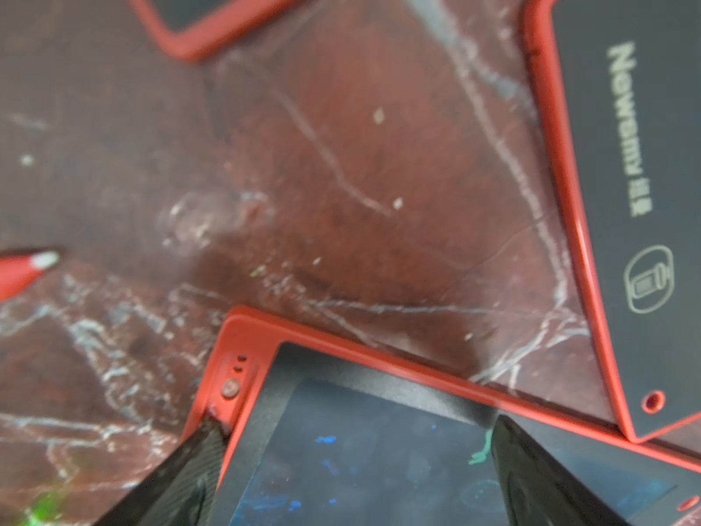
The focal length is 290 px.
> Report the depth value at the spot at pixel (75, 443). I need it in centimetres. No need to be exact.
9 centimetres
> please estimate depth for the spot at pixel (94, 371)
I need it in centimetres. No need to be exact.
8 centimetres
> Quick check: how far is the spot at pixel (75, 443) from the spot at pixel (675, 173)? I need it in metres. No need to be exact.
0.18 metres
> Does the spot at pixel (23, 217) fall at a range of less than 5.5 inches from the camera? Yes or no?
yes
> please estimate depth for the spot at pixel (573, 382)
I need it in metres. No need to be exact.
0.10 metres
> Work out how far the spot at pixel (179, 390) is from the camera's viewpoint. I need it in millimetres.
88 millimetres
